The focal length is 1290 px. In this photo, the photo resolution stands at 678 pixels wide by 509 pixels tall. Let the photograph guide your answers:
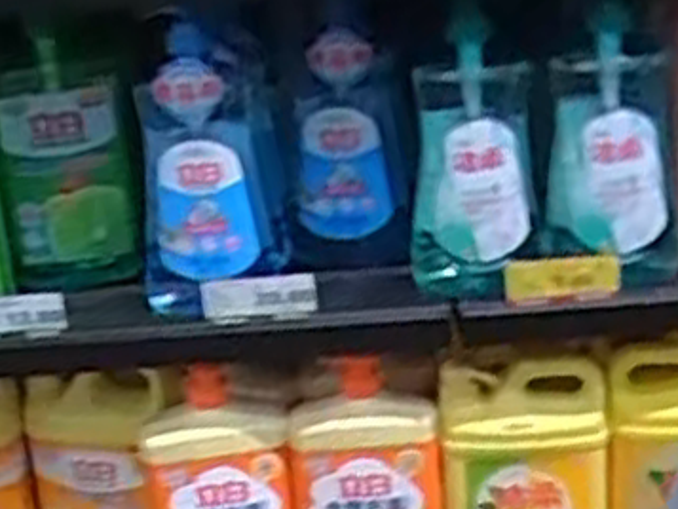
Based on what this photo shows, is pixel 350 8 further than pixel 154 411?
No

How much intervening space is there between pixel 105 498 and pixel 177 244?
32.7 cm

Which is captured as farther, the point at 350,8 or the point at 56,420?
the point at 56,420

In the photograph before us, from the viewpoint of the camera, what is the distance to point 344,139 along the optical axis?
1.149 meters

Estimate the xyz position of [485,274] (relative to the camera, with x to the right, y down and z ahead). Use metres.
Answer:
(0.123, 0.017, 1.085)

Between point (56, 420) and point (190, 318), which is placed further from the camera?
point (56, 420)

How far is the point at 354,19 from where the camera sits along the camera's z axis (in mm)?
1069

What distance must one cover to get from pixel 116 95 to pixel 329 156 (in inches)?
7.65

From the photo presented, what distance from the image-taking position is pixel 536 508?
3.834ft

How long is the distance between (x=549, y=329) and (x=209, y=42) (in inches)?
15.04

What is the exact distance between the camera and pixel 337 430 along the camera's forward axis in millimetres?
1134

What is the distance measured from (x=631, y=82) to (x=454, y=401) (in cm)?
31.2

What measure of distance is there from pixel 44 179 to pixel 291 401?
29.9 cm

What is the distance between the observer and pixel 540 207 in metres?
1.094

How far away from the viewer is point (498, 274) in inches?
42.85

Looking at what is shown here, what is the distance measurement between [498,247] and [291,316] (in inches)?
7.22

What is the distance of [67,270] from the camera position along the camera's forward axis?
3.761ft

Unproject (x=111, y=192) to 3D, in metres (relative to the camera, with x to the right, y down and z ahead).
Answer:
(-0.201, -0.055, 1.141)

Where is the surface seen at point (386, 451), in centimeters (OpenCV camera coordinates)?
(4.3, 17.6, 115.2)

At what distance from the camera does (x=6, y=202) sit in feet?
3.591

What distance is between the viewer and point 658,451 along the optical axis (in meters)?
1.160
